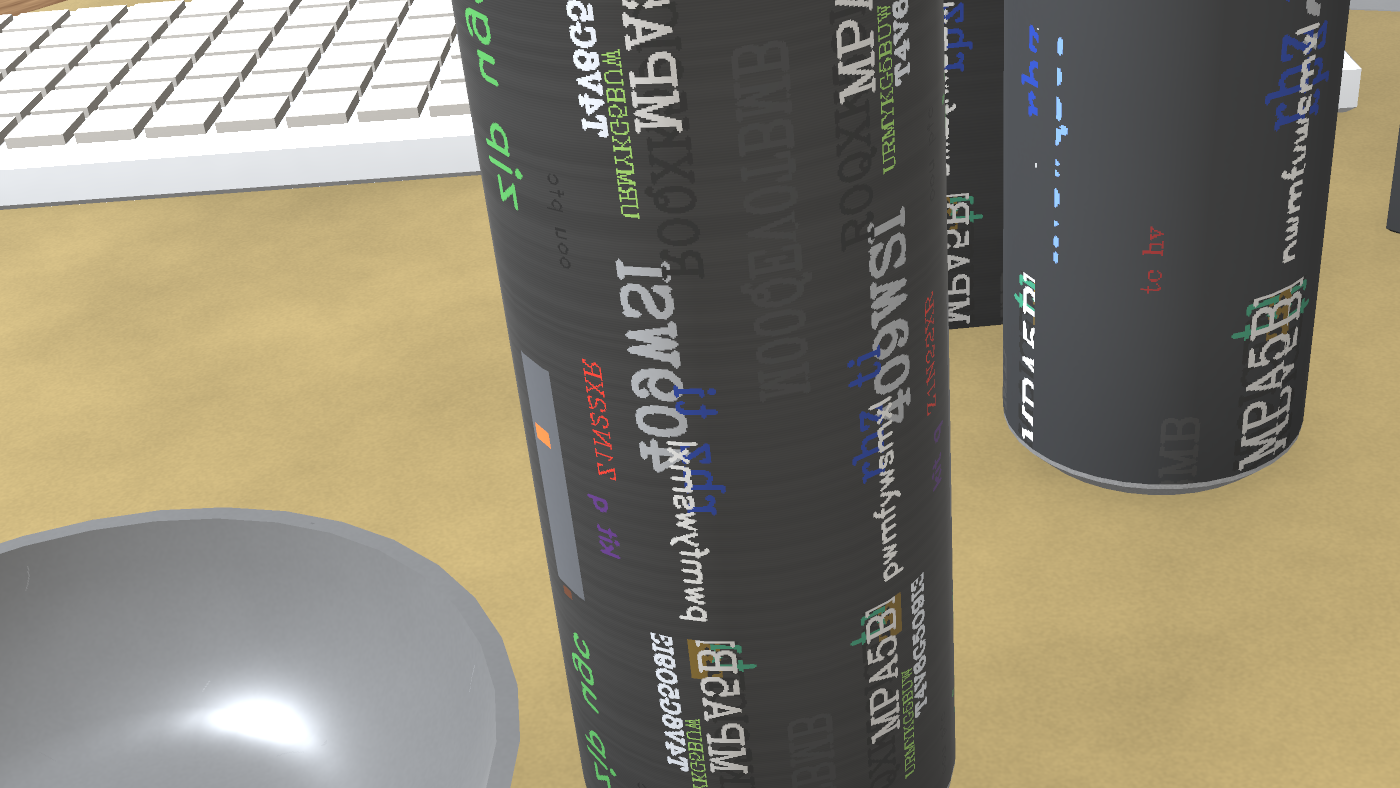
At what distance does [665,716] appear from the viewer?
0.21m

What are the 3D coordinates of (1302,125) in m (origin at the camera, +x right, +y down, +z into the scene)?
(0.092, -0.041, 0.257)

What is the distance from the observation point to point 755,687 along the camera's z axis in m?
0.20

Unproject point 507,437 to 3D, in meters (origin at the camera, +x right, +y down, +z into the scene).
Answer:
(-0.037, 0.008, 0.328)

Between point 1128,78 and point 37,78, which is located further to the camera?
point 37,78

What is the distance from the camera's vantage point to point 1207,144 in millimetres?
254

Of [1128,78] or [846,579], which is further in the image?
[1128,78]

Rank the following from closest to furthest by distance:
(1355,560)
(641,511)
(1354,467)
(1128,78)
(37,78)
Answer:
(641,511) < (1128,78) < (1355,560) < (1354,467) < (37,78)

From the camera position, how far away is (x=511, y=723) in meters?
0.21

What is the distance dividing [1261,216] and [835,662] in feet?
0.36

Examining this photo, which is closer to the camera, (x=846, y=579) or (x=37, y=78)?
(x=846, y=579)

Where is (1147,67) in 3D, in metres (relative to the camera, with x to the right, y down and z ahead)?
(0.066, -0.048, 0.249)

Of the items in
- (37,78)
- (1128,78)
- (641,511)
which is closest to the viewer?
(641,511)

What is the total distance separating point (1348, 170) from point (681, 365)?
0.889 ft

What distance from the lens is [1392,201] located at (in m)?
0.36

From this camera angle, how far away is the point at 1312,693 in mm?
247

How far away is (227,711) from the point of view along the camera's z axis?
25.4 cm

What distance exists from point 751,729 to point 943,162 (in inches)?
2.82

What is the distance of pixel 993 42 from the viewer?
316 millimetres

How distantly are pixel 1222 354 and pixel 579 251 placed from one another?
13.8 cm

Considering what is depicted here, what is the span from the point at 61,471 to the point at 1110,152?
0.686 ft

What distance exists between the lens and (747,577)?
192mm

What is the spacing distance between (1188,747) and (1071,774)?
0.058 feet
